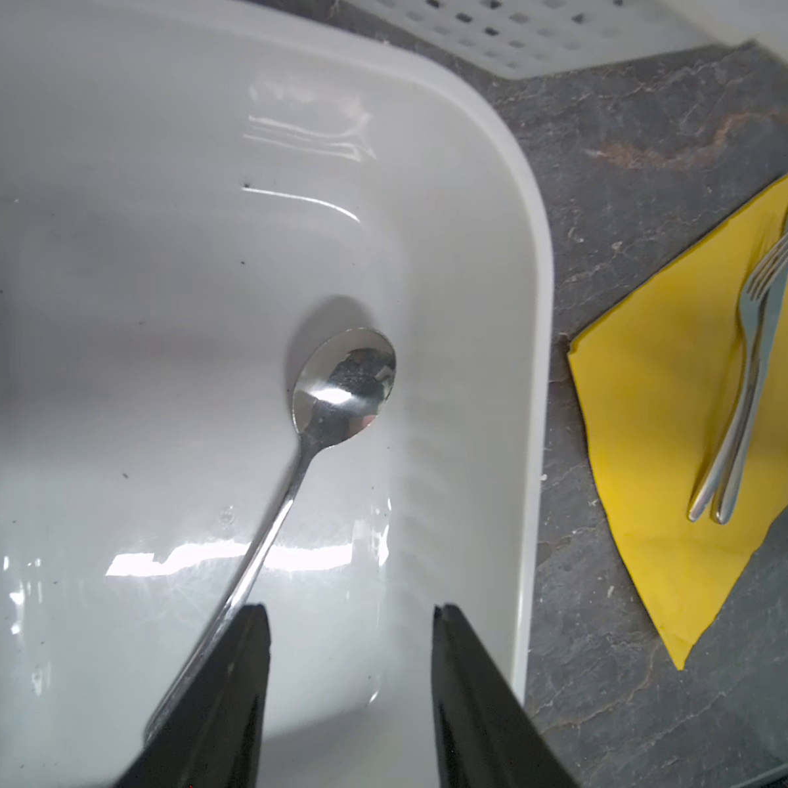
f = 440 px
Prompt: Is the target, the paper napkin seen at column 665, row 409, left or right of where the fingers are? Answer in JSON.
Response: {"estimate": "right"}

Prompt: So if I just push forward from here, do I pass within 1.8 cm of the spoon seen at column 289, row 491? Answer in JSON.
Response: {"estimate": false}

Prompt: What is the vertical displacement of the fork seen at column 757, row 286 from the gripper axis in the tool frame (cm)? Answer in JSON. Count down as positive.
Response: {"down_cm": -1.7}

